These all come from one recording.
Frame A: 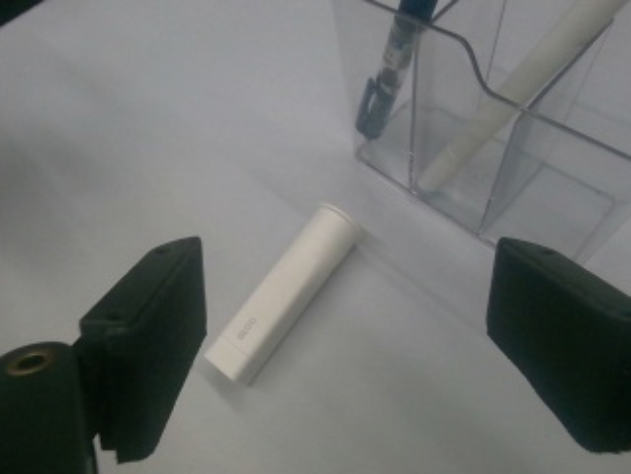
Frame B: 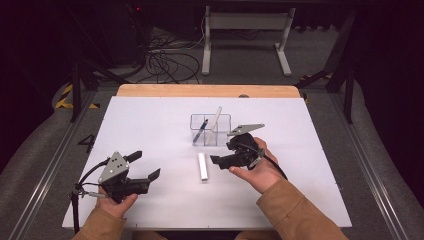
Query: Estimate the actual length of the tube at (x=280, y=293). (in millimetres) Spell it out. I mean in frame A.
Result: eighty-nine millimetres
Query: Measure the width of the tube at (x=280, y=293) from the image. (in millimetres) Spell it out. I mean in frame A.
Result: twenty-two millimetres
